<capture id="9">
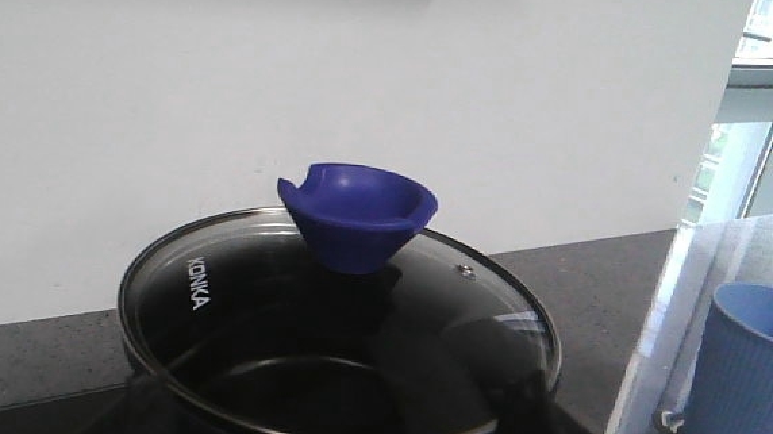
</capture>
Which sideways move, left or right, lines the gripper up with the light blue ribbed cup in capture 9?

Right.

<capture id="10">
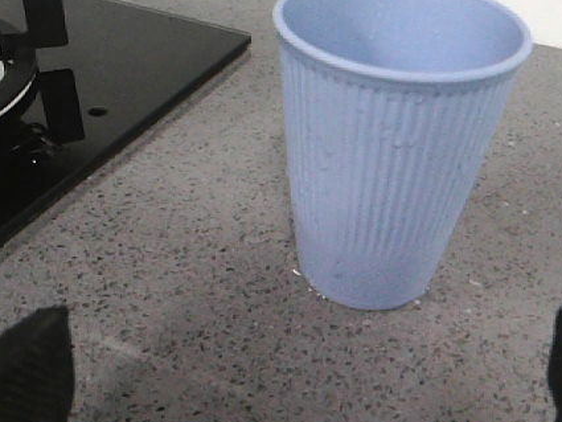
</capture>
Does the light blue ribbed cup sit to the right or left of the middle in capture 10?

Right.

